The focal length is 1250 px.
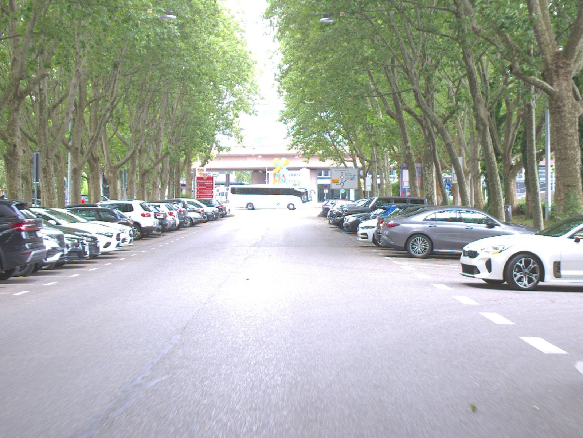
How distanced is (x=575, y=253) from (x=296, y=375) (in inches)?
477

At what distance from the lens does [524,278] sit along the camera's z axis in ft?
71.5

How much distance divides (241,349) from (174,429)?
4529 mm

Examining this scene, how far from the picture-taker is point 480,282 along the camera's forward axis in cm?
2419

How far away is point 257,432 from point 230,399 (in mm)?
1338

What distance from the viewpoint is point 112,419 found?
8.73 meters

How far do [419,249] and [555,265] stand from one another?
455 inches

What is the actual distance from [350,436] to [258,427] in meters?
0.64

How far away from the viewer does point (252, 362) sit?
38.6ft

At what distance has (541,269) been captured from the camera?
21.9 m

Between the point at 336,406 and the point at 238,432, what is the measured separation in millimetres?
1283

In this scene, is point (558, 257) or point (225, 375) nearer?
point (225, 375)

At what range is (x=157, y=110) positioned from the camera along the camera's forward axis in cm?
7632

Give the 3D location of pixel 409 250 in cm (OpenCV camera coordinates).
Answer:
(317, 85, 3355)

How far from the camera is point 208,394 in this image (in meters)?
9.72

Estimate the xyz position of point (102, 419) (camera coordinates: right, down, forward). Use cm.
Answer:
(-131, 138, 868)

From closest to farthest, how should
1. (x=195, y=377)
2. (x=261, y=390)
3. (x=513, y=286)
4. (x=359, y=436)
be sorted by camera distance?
(x=359, y=436), (x=261, y=390), (x=195, y=377), (x=513, y=286)

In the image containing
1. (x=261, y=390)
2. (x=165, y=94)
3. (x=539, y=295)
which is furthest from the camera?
(x=165, y=94)

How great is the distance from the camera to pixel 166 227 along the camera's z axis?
5158 centimetres

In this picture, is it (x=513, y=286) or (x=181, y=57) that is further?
(x=181, y=57)

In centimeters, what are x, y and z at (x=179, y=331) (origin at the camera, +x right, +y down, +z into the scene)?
(-130, 129, 1443)

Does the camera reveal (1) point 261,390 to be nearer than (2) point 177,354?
Yes

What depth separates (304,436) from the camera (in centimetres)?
811
